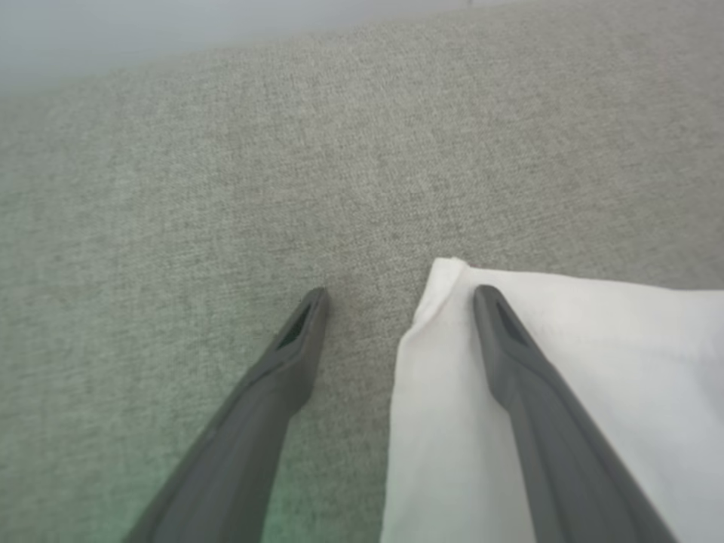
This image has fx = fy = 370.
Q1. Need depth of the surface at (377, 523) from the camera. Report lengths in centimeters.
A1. approx. 9.2 centimeters

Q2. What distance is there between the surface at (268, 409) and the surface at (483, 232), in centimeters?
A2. approx. 8.5 centimeters

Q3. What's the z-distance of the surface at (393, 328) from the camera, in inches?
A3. approx. 4.2 inches

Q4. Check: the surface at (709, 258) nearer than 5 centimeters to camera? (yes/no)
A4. no

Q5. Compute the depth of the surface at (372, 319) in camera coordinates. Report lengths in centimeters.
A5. approx. 10.9 centimeters

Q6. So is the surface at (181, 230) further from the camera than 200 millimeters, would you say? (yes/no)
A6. no

